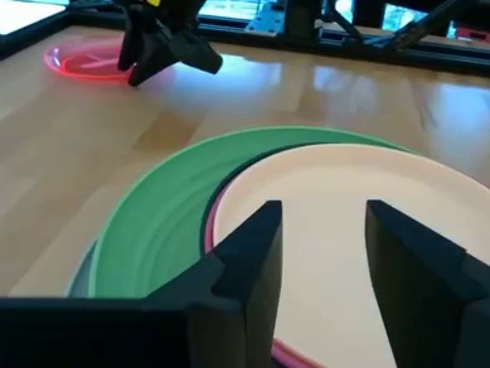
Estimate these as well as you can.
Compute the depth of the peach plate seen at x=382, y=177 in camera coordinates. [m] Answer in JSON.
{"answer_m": 0.294}

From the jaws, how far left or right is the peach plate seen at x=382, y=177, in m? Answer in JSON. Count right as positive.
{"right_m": 0.059}

